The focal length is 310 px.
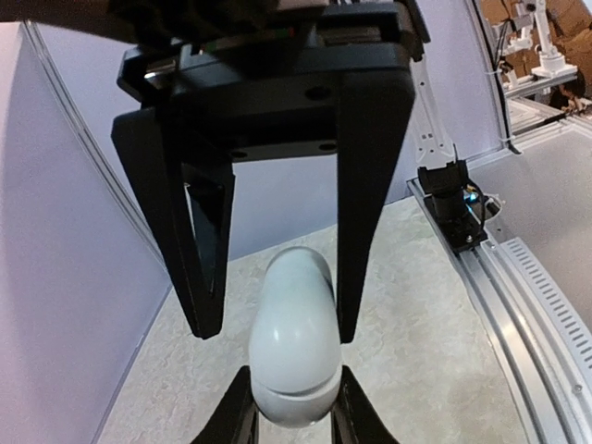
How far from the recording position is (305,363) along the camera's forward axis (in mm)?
73

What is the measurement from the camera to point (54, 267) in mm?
551

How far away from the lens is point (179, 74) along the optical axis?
0.278ft

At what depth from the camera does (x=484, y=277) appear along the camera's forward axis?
1.367 ft

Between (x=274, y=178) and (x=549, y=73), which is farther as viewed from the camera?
(x=549, y=73)

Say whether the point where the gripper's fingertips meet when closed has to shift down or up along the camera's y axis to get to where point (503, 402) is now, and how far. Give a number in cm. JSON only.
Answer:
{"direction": "down", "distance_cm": 15.4}

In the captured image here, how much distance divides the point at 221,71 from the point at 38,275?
0.687 meters

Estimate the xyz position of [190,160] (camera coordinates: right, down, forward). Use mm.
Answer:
(-35, -20, 102)

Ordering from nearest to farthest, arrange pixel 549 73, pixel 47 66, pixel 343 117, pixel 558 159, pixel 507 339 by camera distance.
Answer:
1. pixel 343 117
2. pixel 507 339
3. pixel 558 159
4. pixel 47 66
5. pixel 549 73

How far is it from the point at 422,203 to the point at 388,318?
313 mm

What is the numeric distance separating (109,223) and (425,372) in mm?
813

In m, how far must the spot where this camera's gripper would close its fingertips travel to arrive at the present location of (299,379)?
0.026

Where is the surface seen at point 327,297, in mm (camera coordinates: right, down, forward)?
(11, 25, 96)

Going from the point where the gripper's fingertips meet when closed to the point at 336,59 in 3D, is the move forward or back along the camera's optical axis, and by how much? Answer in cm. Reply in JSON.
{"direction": "back", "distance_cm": 1.7}

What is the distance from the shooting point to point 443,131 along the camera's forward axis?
16.86 inches

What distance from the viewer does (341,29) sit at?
0.080 m

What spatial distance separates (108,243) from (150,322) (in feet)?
0.778

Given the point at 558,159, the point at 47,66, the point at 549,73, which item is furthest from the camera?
the point at 549,73

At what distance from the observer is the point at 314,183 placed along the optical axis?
2.538 feet

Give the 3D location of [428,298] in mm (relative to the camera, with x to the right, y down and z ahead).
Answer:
(207, 123, 442)

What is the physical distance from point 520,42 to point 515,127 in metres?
0.460

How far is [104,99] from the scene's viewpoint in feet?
2.310

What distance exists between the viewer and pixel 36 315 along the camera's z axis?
0.467 m

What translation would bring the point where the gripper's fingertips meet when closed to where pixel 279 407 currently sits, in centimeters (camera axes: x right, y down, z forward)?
(-0.4, -0.5, -2.4)

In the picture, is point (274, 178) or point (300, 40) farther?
point (274, 178)

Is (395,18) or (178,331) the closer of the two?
(395,18)
